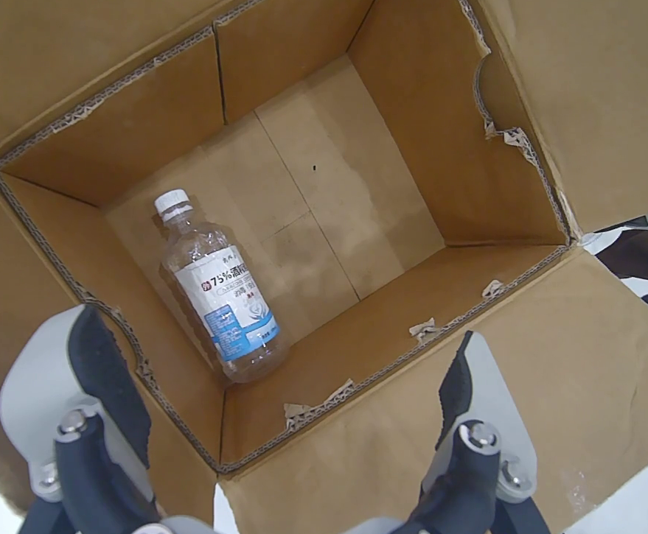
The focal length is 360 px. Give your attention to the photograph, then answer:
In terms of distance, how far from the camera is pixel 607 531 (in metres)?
1.182

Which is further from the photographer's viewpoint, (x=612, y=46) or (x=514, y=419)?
(x=612, y=46)

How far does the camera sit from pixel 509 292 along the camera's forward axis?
0.820 ft

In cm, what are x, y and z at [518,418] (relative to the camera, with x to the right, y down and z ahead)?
(5.2, 4.0, 9.3)

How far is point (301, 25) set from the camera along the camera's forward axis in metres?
0.271

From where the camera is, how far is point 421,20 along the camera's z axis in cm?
27.6

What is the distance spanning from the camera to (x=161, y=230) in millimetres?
339

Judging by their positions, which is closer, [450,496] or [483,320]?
[450,496]

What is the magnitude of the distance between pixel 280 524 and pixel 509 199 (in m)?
0.285

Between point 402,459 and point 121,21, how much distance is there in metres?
0.278

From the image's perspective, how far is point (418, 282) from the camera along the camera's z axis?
35.0cm

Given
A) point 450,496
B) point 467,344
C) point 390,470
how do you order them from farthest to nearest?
point 390,470, point 467,344, point 450,496

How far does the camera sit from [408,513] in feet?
0.595

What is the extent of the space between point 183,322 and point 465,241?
0.294 m

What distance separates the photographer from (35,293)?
154mm

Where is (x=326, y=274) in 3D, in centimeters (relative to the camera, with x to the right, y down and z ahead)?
(0.2, 0.8, 38.1)

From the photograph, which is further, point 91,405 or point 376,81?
point 376,81

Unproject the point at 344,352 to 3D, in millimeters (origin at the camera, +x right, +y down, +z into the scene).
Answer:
(17, 70, 286)

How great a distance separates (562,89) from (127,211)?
1.147 ft

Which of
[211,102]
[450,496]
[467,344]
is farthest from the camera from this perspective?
[211,102]

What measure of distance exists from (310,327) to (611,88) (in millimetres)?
292

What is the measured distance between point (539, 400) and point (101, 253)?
31.4 centimetres

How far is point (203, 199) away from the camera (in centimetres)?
34.8
